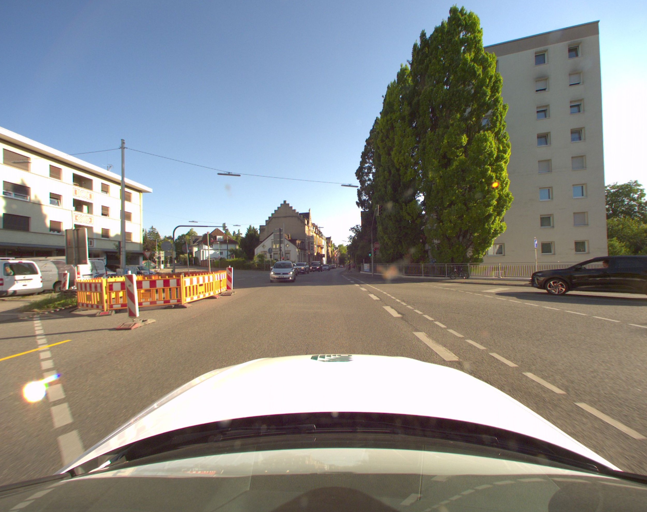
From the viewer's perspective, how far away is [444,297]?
9.65 m

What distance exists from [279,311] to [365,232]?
49.6 meters

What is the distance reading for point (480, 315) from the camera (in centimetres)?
648

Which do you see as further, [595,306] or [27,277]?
[27,277]

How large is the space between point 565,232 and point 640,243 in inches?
1812

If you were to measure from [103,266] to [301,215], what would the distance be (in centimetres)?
6138

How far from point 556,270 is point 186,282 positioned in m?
15.0

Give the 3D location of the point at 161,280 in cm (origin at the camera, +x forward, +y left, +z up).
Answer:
(872, 555, -83)

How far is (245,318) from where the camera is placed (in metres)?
6.68

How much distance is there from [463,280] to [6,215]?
39040 mm

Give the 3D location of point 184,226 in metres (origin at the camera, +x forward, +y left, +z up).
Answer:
(25.09, 13.65, 2.81)

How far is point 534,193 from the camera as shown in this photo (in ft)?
83.6

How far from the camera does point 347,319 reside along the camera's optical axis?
21.2ft

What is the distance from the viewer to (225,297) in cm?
1097

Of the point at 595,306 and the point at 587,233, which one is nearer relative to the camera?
the point at 595,306

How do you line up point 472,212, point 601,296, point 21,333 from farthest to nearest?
point 472,212
point 601,296
point 21,333

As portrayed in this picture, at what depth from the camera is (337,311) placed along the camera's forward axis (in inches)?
294

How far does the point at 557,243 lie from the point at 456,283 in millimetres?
15775

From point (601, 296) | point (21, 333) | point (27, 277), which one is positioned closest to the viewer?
point (21, 333)

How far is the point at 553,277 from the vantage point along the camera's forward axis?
35.4 feet

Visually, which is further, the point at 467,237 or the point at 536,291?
the point at 467,237

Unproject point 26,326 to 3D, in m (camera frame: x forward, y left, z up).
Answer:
(7.01, 8.11, -1.90)

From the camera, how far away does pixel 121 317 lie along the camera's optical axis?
7.78 meters
